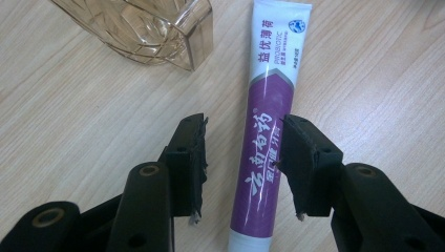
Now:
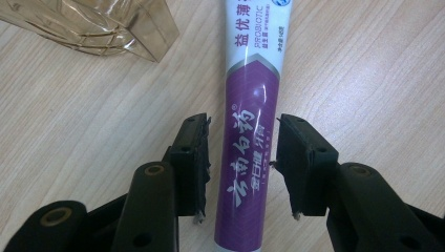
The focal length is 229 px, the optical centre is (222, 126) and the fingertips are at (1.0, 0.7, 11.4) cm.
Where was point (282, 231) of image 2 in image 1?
[289, 231]
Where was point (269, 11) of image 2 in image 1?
[287, 36]
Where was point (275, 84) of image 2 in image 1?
[290, 94]
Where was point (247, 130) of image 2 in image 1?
[265, 130]
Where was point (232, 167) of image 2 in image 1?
[250, 160]
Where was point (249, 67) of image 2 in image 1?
[269, 79]
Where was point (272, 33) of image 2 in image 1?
[289, 53]
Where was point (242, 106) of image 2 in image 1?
[262, 110]
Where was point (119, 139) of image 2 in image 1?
[151, 134]
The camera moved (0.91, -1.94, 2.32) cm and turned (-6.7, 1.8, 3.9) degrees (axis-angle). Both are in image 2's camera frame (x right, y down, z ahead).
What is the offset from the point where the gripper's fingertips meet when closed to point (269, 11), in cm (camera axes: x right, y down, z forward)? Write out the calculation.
Match in image 1: (287, 36)
Lens distortion: small, but the point shifts too little to triangulate reliably
Estimated depth ≈ 13.9 cm
Right of the camera = (x - centre x) · depth / focal length = (269 - 222) · 13.9 / 229 = 2.9 cm
Down from the camera = (y - centre y) · depth / focal length = (11 - 126) · 13.9 / 229 = -7.0 cm
From the fingertips = (right, down, depth) - fingertips = (2.9, -7.0, 13.9) - (1.0, 0.7, 11.4) = (1.9, -7.7, 2.5) cm
Between the fingers? no
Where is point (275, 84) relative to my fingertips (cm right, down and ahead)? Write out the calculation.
Match in image 1: (290, 94)
Lens distortion: small
Without the rotation = (290, 94) rotated by (6.7, -1.8, -3.9) degrees = (281, 62)
Shift in y = 62 - 84 = -22 px
Pixels from centre = 62 - 126 = -64 px
Depth = (focal length · move down - pixels from centre · move ahead) / shift = (229 · (-1.94) - (-64) · 2.32) / (-22) = (-444.26 - (-148.48)) / (-22) = -295.78 / (-22) = 13.4 cm
Right of the camera = (x - centre x) · depth / focal length = (275 - 222) · 13.4 / 229 = 3.1 cm
Down from the camera = (y - centre y) · depth / focal length = (84 - 126) · 13.4 / 229 = -2.5 cm
From the fingertips = (right, down, depth) - fingertips = (3.1, -2.5, 13.4) - (1.0, 0.7, 11.4) = (2.1, -3.2, 2.0) cm
Between the fingers? no
